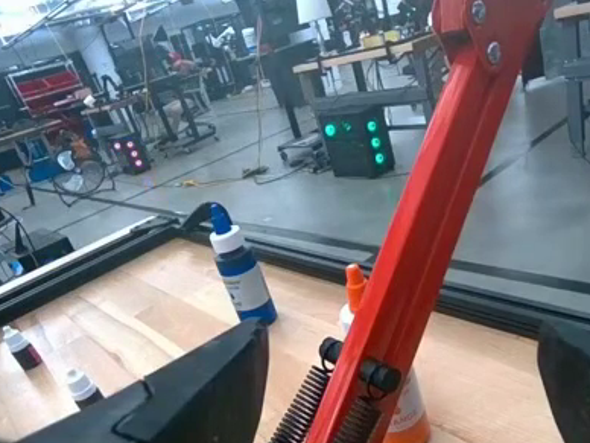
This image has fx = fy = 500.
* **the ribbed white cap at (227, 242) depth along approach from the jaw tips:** 31 centimetres
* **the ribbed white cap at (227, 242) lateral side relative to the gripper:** left
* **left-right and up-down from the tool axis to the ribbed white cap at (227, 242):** left 13 centimetres and down 7 centimetres
